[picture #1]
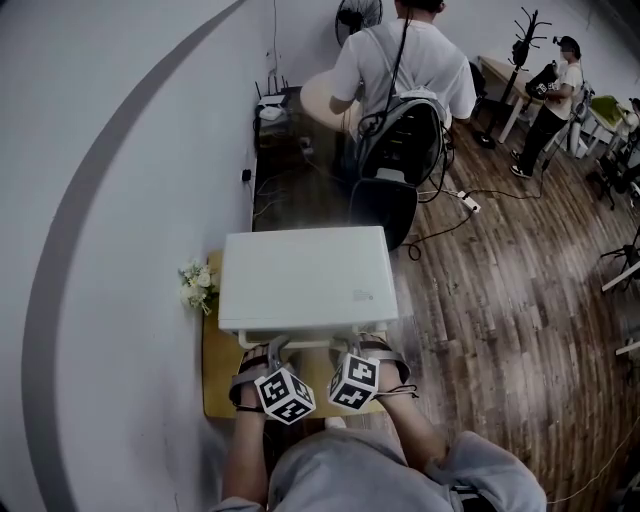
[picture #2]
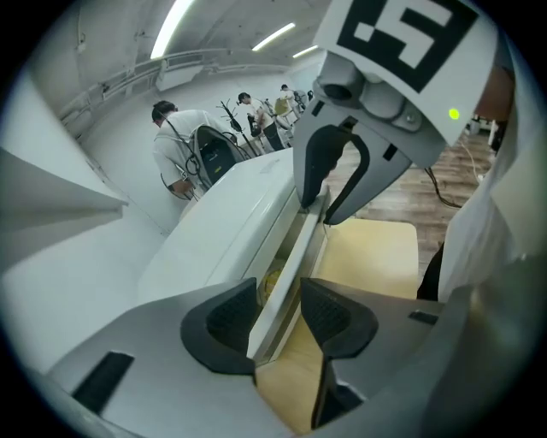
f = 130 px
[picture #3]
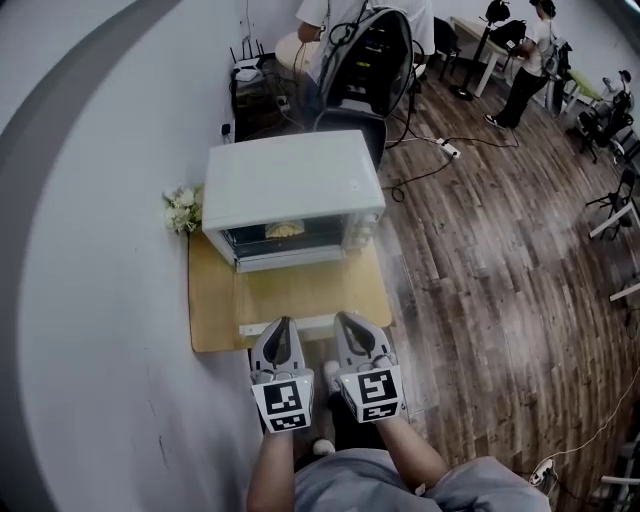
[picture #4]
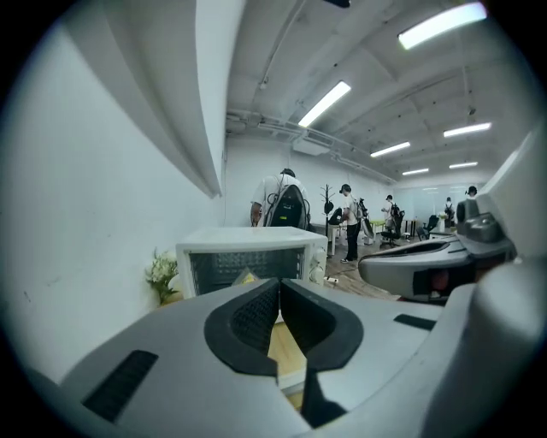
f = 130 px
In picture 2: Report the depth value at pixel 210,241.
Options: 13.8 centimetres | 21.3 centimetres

13.8 centimetres

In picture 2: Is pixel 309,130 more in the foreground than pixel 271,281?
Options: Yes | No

Yes

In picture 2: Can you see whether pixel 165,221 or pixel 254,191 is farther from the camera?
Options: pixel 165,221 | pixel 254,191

pixel 165,221

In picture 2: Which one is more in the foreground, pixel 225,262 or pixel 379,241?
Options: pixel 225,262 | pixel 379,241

pixel 225,262

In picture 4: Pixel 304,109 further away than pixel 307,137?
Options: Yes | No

No

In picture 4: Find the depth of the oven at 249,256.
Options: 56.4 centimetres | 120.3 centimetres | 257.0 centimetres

56.4 centimetres

